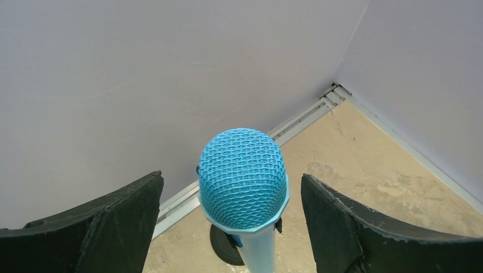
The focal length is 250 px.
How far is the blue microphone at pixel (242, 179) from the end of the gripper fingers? Estimated at 4.3 centimetres.
